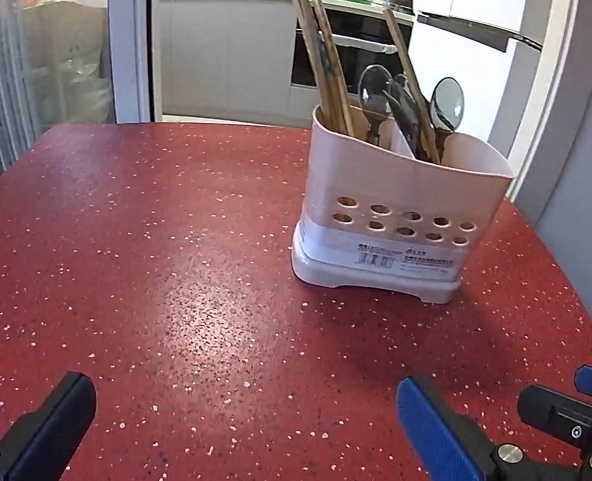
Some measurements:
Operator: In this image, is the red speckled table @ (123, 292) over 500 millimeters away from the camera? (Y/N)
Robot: N
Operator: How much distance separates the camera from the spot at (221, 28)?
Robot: 1692 millimeters
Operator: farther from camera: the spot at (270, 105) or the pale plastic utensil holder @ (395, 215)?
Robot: the spot at (270, 105)
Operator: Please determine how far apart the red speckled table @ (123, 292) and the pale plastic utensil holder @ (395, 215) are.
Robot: 216 millimeters
